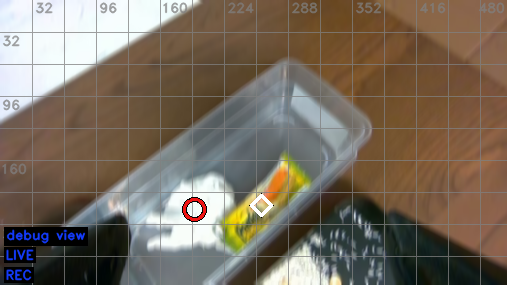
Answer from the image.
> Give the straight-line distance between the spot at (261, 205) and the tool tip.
Approx. 231 mm.
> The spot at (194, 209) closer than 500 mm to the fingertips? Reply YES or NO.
YES.
